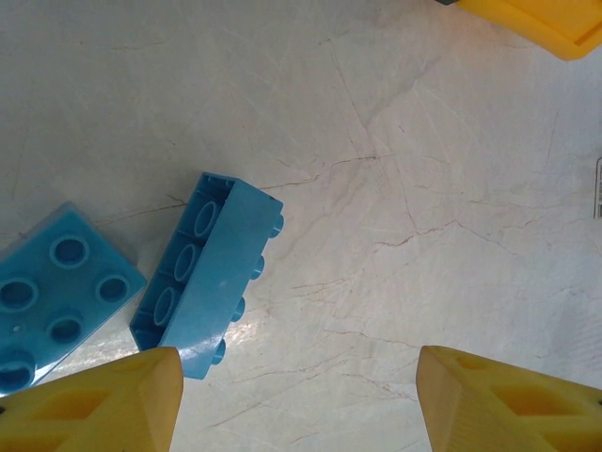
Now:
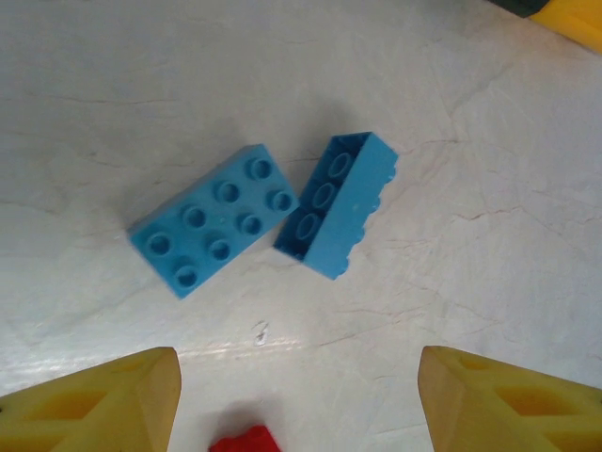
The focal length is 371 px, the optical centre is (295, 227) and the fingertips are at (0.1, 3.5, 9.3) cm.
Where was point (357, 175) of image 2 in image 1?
[222, 239]
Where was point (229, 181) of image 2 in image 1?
[12, 278]
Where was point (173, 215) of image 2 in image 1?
out of view
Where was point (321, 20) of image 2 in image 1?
[168, 12]
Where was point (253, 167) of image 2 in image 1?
[52, 251]
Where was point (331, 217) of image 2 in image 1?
[190, 300]
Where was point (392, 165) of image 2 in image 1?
[277, 213]
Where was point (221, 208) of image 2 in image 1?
[10, 314]
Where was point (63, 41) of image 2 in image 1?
out of view
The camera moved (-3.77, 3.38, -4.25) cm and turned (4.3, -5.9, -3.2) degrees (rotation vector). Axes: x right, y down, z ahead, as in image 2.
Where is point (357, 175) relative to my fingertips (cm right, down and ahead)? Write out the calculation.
In image 1: (222, 239)
Lens distortion: small
Corrected for the turn = (222, 239) rotated by (-4.3, 5.9, 3.2) degrees = (259, 264)
Shift in x = 259 - 357 = -98 px
Pixels from centre = 259 - 295 = -36 px
Depth = (focal length × move right - pixels from centre × move ahead) / shift = (371 × (-3.77) - (-36) × (-4.25)) / (-98) = (-1398.67 - 153) / (-98) = -1551.67 / (-98) = 15.8 cm
Right of the camera = (x - centre x) × depth / focal length = (357 - 295) × 15.8 / 371 = 2.6 cm
Down from the camera = (y - centre y) × depth / focal length = (175 - 227) × 15.8 / 371 = -2.2 cm
From the fingertips = (right, down, depth) - fingertips = (2.6, -2.2, 15.8) - (0.1, 3.5, 9.3) = (2.5, -5.7, 6.5) cm
Between the fingers? no
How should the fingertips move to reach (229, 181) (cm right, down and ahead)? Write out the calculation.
In image 1: (12, 278)
Lens distortion: small
Corrected for the turn = (12, 278) rotated by (-4.3, 5.9, 3.2) degrees = (63, 288)
Shift in x = 63 - 229 = -166 px
Pixels from centre = 63 - 295 = -232 px
Depth = (focal length × move right - pixels from centre × move ahead) / shift = (371 × (-3.77) - (-232) × (-4.25)) / (-166) = (-1398.67 - 986) / (-166) = -2384.67 / (-166) = 14.4 cm
Right of the camera = (x - centre x) × depth / focal length = (229 - 295) × 14.4 / 371 = -2.6 cm
Down from the camera = (y - centre y) × depth / focal length = (181 - 227) × 14.4 / 371 = -1.8 cm
From the fingertips = (right, down, depth) - fingertips = (-2.6, -1.8, 14.4) - (0.1, 3.5, 9.3) = (-2.7, -5.3, 5.1) cm
Between the fingers? no
